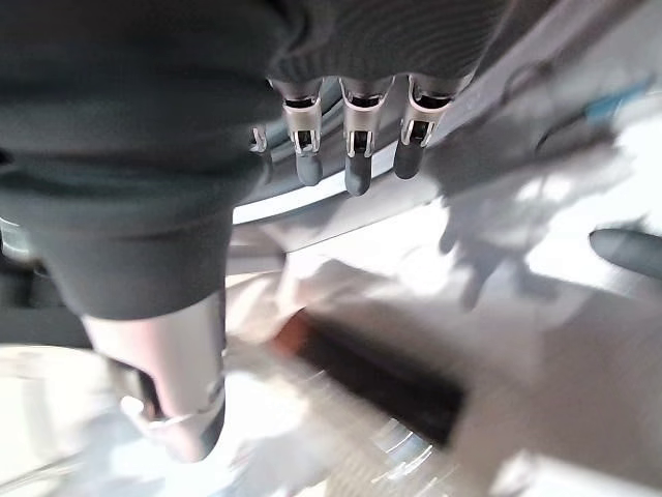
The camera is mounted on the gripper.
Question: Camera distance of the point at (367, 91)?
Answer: 4.5 inches

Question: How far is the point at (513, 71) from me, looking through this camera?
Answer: 10.3 inches

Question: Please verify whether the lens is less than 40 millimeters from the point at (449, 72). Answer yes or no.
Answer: no

